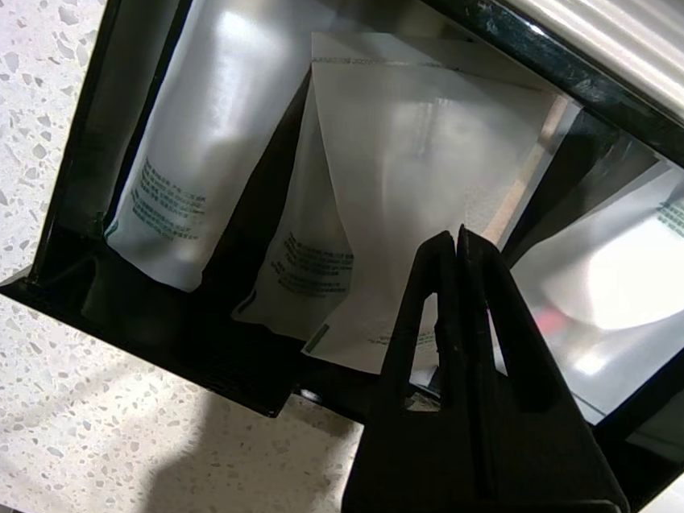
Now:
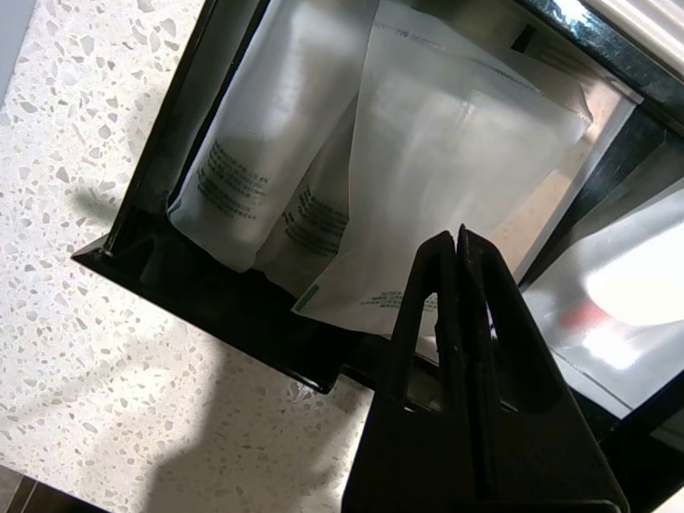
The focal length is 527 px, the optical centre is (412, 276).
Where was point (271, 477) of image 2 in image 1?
[244, 494]
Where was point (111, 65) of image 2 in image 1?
[39, 82]
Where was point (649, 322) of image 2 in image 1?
[617, 326]
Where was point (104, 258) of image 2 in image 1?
[31, 288]
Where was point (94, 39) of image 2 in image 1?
[18, 55]
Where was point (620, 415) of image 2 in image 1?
[594, 421]
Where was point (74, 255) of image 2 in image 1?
[0, 286]
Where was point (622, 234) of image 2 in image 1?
[581, 237]
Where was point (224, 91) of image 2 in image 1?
[151, 105]
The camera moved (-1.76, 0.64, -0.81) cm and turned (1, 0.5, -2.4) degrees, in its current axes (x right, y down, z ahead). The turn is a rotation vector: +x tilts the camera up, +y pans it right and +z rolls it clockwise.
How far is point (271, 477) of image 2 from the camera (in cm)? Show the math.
In image 1: (244, 494)
Lens distortion: small
Corrected for the turn = (244, 494) rotated by (-1, -0.5, 2.4) degrees = (228, 498)
Disparity in x = 228 - 271 = -43 px
Pixels from centre = 228 - 412 = -184 px
Depth = (focal length · move right - pixels from centre · move ahead) / disparity = (527 · (-1.76) - (-184) · (-0.81)) / (-43) = (-927.52 - 149.04) / (-43) = -1076.56 / (-43) = 25.0 cm
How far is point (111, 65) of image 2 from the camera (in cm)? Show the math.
In image 1: (39, 82)
Lens distortion: small
Corrected for the turn = (39, 82) rotated by (-1, -0.5, 2.4) degrees = (43, 76)
Disparity in x = 43 - 111 = -68 px
Pixels from centre = 43 - 412 = -369 px
Depth = (focal length · move right - pixels from centre · move ahead) / disparity = (527 · (-1.76) - (-369) · (-0.81)) / (-68) = (-927.52 - 298.89) / (-68) = -1226.41 / (-68) = 18.0 cm
